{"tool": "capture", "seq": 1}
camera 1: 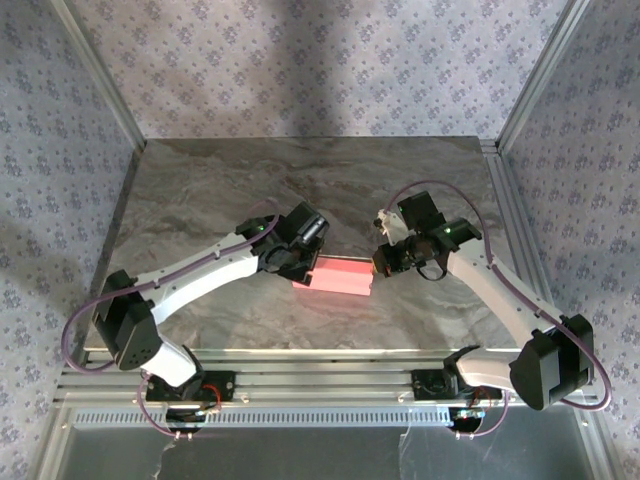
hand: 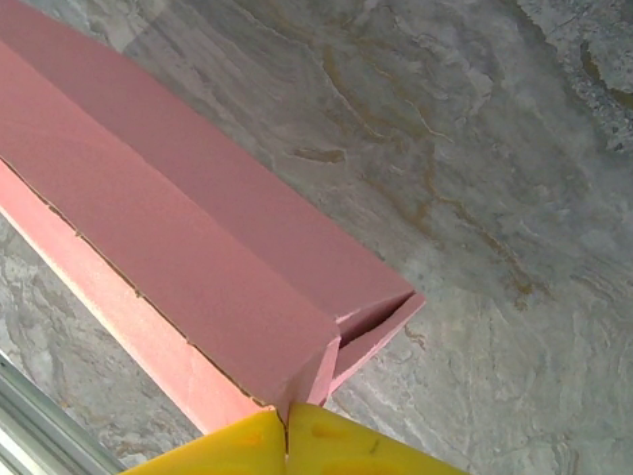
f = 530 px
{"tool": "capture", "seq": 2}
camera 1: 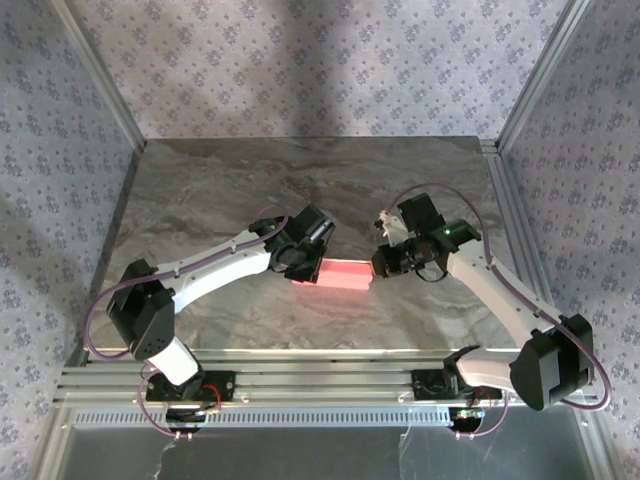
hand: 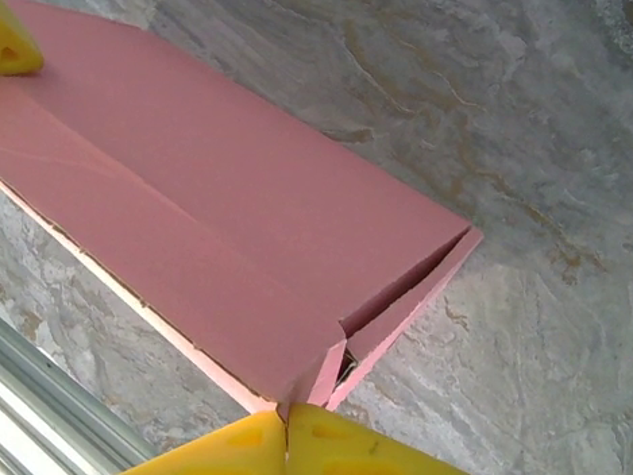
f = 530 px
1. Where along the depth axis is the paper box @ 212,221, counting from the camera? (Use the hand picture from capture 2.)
11.6 cm.
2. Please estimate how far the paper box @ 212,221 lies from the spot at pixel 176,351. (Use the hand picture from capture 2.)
18.2 cm.
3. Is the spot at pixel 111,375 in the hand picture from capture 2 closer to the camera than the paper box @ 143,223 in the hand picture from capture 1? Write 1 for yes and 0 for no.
0
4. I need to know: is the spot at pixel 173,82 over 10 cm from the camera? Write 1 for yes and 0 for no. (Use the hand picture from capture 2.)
1
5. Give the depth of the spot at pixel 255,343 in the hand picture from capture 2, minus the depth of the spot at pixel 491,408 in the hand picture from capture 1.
-13.1 cm.
